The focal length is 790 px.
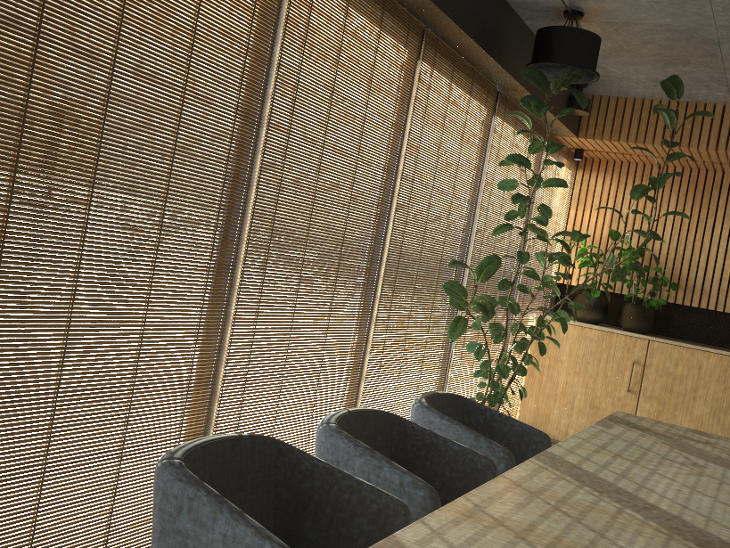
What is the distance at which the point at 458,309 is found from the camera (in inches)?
241

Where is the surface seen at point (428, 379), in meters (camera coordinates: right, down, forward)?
(0.48, 0.80, 5.99)

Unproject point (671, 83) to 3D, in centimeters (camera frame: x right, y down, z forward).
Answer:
(225, -140, 571)

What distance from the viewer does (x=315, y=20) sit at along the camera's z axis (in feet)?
12.9

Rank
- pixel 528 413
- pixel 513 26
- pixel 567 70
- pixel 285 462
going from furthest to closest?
pixel 528 413 > pixel 513 26 > pixel 567 70 > pixel 285 462

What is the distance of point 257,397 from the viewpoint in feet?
13.2

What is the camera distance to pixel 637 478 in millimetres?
3047

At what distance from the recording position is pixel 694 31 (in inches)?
210

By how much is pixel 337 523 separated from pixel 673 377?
5846 mm

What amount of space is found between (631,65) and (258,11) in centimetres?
394

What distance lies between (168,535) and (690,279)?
712 cm

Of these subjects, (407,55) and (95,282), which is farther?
(407,55)

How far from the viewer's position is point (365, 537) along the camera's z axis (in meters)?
2.59

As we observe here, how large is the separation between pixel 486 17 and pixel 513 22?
543 millimetres

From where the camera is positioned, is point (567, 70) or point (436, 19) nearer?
point (436, 19)

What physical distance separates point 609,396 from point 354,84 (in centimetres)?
490

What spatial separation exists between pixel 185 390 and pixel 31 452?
79 centimetres

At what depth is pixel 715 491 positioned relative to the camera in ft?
9.98

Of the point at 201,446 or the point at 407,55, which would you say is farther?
the point at 407,55

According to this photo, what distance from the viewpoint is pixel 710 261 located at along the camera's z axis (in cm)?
804

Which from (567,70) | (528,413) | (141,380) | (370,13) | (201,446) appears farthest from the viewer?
(528,413)

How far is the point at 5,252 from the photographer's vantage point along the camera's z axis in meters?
2.63

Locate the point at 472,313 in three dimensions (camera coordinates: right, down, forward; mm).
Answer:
(905, 328, 6594)
